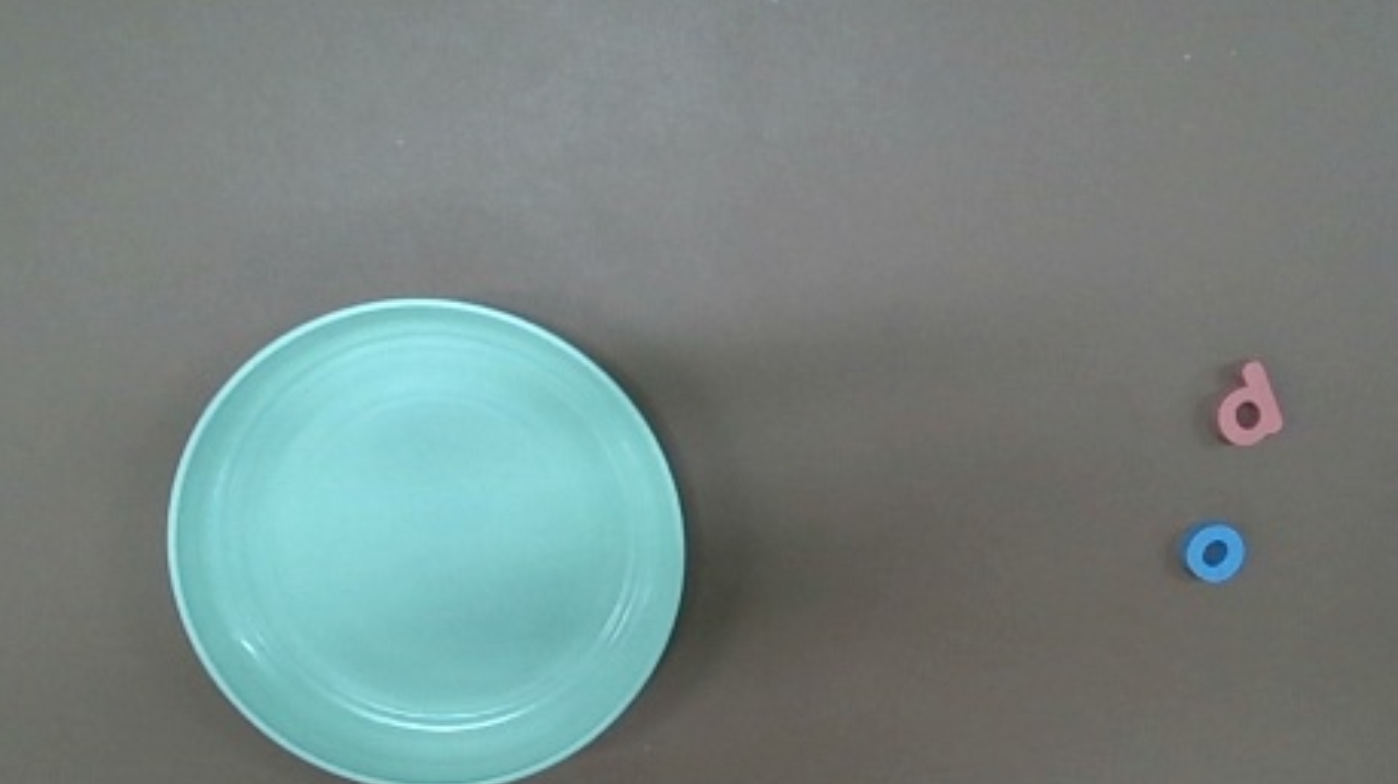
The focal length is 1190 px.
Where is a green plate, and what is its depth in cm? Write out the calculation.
Position in the image: (428, 517)
Edge pixels: (169, 546), (682, 546)
Size in pixels = 682 - 169 = 513 px
Physical size ≈ 19.8 cm
Depth = focal length × physical size / size in pixels = 1190 × 19.8 / 513 = 45.9 cm
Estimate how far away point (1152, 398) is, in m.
0.482
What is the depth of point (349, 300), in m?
0.460
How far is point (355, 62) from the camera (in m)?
0.441
